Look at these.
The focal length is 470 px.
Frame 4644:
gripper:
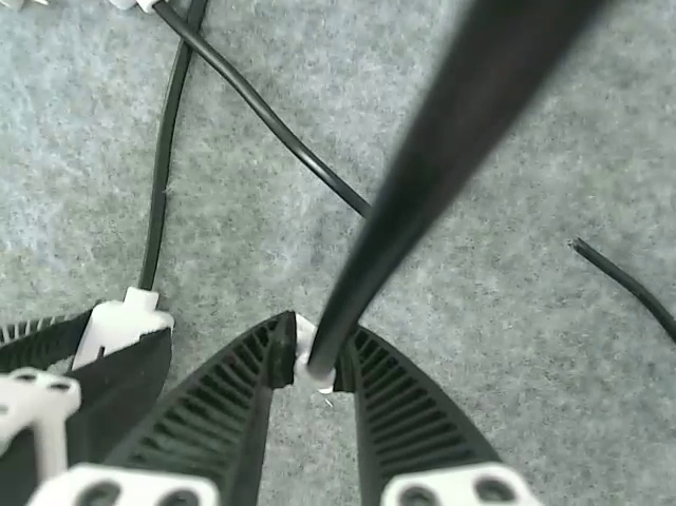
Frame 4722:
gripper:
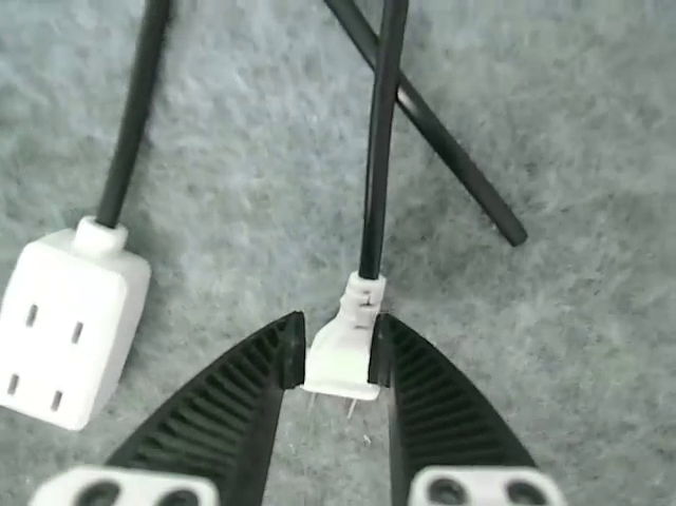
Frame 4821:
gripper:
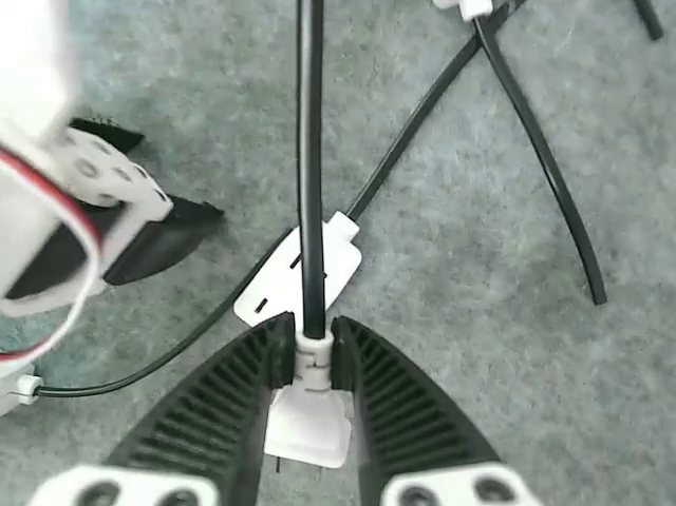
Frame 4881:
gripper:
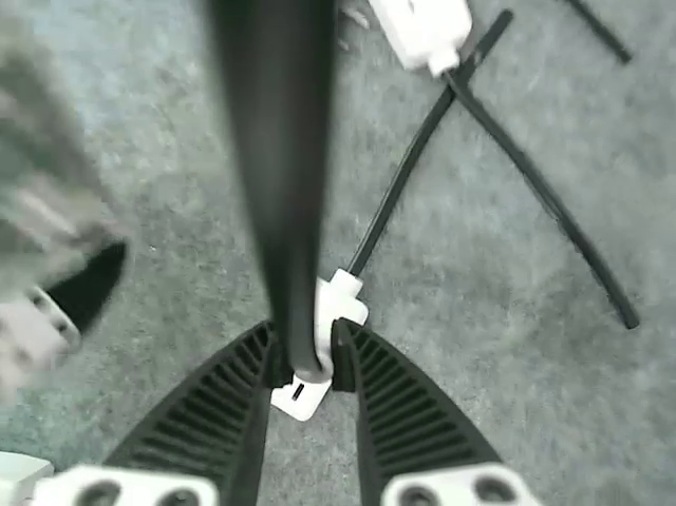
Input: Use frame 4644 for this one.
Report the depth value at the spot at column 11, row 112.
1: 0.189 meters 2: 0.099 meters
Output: 1
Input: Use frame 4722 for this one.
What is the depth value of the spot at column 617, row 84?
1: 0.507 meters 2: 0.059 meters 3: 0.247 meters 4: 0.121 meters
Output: 4
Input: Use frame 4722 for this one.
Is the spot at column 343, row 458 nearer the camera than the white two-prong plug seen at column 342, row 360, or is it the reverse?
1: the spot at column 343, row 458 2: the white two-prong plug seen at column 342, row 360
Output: 2
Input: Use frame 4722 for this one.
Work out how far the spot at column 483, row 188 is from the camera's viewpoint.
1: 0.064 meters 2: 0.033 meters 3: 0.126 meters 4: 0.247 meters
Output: 3
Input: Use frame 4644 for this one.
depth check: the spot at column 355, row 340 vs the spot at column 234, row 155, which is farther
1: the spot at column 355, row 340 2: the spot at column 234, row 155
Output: 2
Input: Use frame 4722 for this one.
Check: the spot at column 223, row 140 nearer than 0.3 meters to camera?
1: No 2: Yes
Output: 2
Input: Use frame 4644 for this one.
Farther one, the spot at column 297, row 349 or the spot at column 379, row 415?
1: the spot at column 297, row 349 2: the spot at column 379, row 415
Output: 1
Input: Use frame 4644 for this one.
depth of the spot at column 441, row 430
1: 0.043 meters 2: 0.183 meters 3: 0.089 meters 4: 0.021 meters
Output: 3
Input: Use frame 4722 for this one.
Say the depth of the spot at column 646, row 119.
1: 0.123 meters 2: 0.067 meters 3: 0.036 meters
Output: 1
